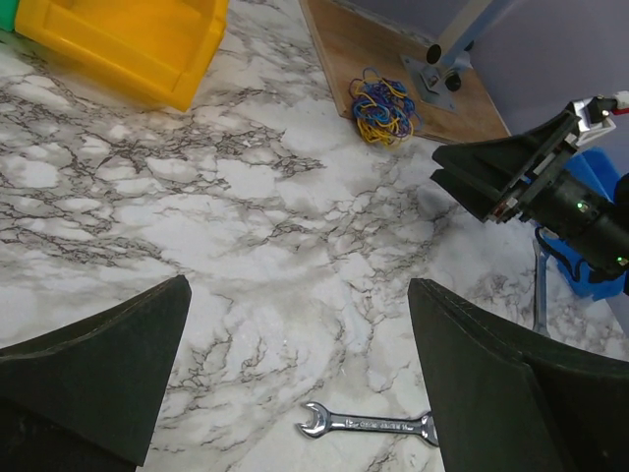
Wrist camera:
lateral correction for the yellow plastic bin @ (116, 41) = Left
the small silver wrench @ (326, 422) distance (gripper tips) = 178 mm
the yellow plastic bin @ (116, 41) distance along gripper axis = 208 mm
